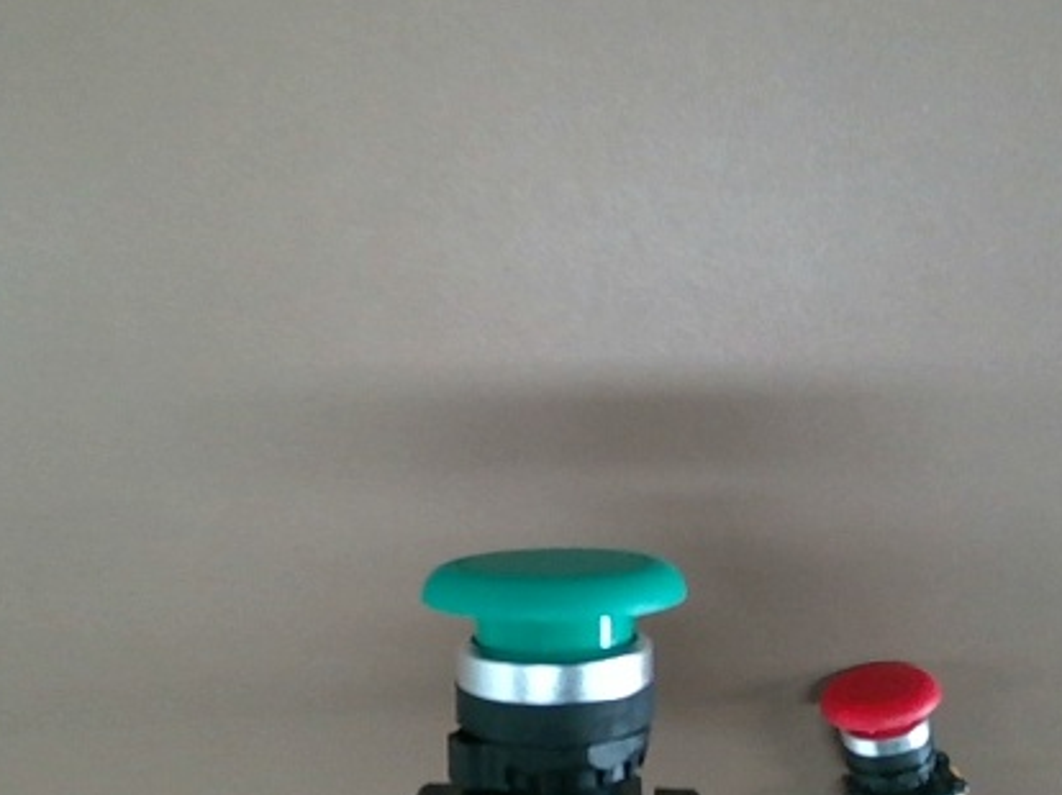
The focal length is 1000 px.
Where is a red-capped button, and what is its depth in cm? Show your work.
Pixel: (876, 701)
Endpoints: (822, 700), (940, 700)
Apparent size = 940 - 822 = 118 px
Actual size ≈ 3.7 cm
Distance = focal length * actual size / apparent size = 1000 * 3.7 / 118 = 31.4 cm
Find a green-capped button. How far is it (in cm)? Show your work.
Pixel: (547, 606)
Endpoints: (432, 606), (673, 606)
Apparent size = 673 - 432 = 241 px
Actual size ≈ 3.6 cm
Distance = focal length * actual size / apparent size = 1000 * 3.6 / 241 = 14.9 cm
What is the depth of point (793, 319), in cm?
31.8
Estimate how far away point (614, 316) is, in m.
0.320
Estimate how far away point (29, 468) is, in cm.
33.9
